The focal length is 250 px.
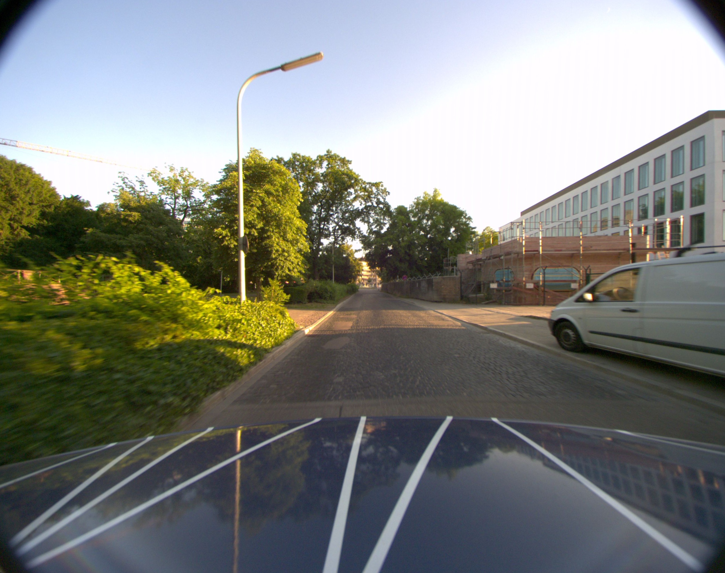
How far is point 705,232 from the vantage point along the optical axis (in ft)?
82.7

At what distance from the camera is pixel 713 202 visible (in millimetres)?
24581

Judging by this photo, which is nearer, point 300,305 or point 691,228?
point 300,305

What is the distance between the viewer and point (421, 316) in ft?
45.0

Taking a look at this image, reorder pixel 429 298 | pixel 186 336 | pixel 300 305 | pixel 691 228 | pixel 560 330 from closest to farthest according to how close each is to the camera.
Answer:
pixel 186 336 < pixel 560 330 < pixel 300 305 < pixel 429 298 < pixel 691 228

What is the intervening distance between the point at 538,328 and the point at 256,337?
9.11 meters

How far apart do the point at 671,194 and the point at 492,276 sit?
25.8m

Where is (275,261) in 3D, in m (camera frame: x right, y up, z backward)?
(-6.19, 1.94, -17.88)

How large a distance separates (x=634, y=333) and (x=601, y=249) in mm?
17281

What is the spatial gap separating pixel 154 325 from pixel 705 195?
144 feet

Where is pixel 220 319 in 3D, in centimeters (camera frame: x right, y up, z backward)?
(-359, -75, -637)

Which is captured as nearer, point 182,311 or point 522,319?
point 182,311

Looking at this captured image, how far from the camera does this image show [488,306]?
17092mm

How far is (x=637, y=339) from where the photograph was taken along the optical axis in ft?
13.4

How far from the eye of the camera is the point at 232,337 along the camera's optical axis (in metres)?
6.13

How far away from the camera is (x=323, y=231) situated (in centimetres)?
3543

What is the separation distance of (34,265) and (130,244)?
1010 cm

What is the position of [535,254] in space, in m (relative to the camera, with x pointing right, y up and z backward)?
(11.76, 2.38, -17.47)

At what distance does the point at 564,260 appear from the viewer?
17616 mm

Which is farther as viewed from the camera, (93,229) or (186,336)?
(93,229)

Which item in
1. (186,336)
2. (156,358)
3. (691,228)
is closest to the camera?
(156,358)

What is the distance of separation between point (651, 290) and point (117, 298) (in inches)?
352

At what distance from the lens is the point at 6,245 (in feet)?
75.7
